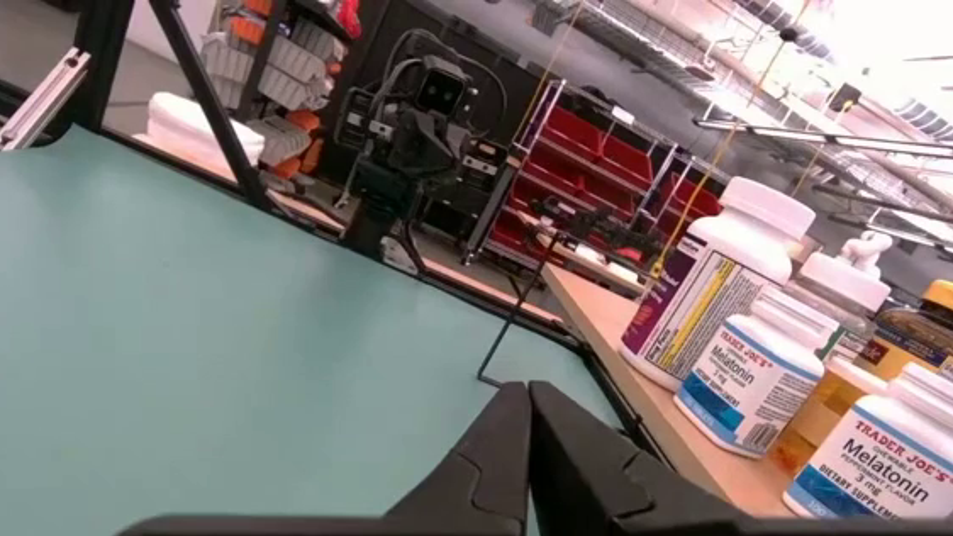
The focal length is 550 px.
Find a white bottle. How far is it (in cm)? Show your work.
Location: (757, 374)
Opposite edges: (711, 440), (802, 304)
Apparent size = sqrt((802 - 711)**2 + (440 - 304)**2) = 164 px
True size ~ 8.2 cm
Depth = focal length * true size / apparent size = 550 * 8.2 / 164 = 27.5 cm
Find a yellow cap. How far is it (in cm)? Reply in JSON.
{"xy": [948, 294], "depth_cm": 33.7}
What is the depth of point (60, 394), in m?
0.31
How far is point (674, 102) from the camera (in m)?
4.68
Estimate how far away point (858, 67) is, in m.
4.09
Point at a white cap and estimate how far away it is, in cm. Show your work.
Location: (748, 195)
Opposite edges: (726, 186), (809, 226)
Apparent size = sqrt((809 - 726)**2 + (226 - 186)**2) = 92 px
True size ~ 5.0 cm
Depth = focal length * true size / apparent size = 550 * 5.0 / 92 = 29.9 cm
